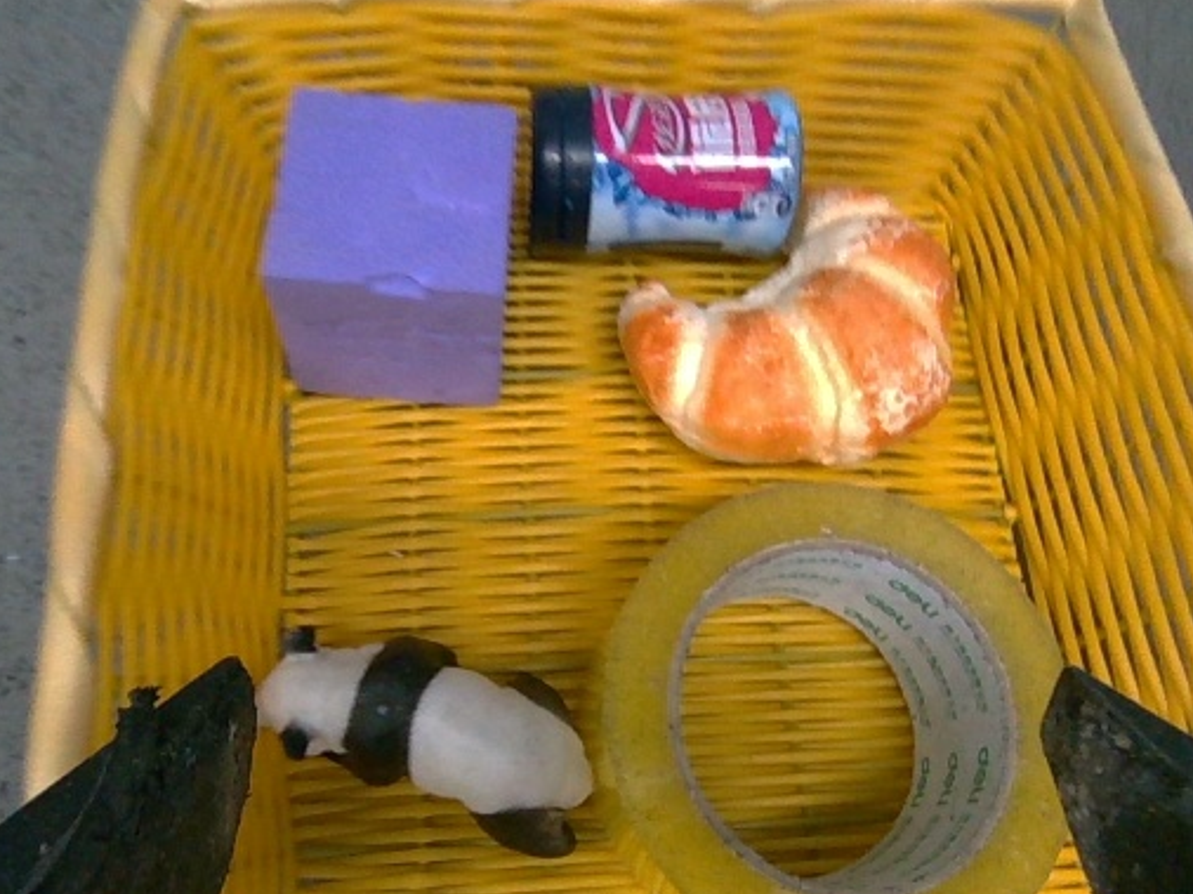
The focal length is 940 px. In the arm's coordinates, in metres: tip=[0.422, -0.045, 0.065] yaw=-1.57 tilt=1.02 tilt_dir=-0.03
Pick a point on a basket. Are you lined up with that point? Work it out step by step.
Basket: at (1102, 447)
Going straight down, the gripper lands at: (546, 890)
Gap right in the image ≈ 0.152 m
Gap up in the image ≈ 0.116 m
Image right, in the arm's axes = (cos(yaw), sin(yaw)) = (cos(-1.57), sin(-1.57)) = (0.001, -1.000)
Image up, in the arm's axes = (-sin(yaw), cos(yaw)) = (1.000, 0.001)
Move = gap right × image right + gap up × image up = 0.152 × (0.001, -1.000) + 0.116 × (1.000, 0.001) = (0.116, -0.152) m
Goal = tip + move = (0.422, -0.045) + (0.116, -0.152) = (0.538, -0.197) m
Length of the move = √(0.116² + (-0.152)²) = 0.191 m
Lined up (within 0.02 m)? 0.191 ≥ 0.02, so no
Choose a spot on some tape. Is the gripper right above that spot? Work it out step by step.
Tape: at (970, 848)
Going straight down, the gripper lands at: (546, 890)
Gap right in the image ≈ 0.088 m
Gap up in the image ≈ 0.005 m
Image right, in the arm's axes = (cos(yaw), sin(yaw)) = (cos(-1.57), sin(-1.57)) = (0.001, -1.000)
Image up, in the arm's axes = (-sin(yaw), cos(yaw)) = (1.000, 0.001)
Move = gap right × image right + gap up × image up = 0.088 × (0.001, -1.000) + 0.005 × (1.000, 0.001) = (0.005, -0.088) m
Goal = tip + move = (0.422, -0.045) + (0.005, -0.088) = (0.427, -0.133) m
Length of the move = √(0.005² + (-0.088)²) = 0.088 m
Lined up (within 0.02 m)? 0.088 ≥ 0.02, so no
